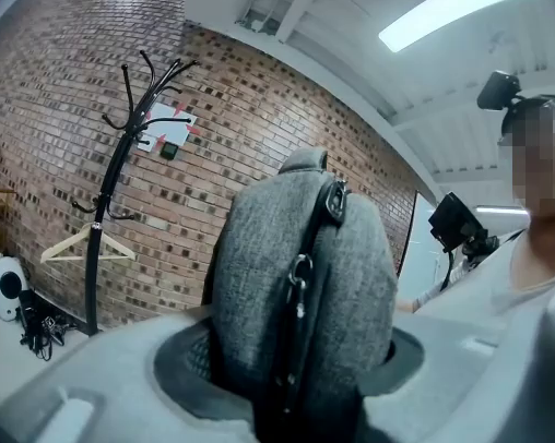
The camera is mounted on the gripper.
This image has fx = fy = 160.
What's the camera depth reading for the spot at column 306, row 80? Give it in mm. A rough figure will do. about 1100 mm
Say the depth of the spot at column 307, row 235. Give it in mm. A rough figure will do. about 82 mm
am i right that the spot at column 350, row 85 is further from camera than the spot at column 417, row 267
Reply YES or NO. YES
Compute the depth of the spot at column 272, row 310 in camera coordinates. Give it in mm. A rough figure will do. about 75 mm
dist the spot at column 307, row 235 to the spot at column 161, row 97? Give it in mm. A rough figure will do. about 1300 mm
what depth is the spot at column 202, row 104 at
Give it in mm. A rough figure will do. about 884 mm
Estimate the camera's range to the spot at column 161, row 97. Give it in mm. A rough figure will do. about 785 mm
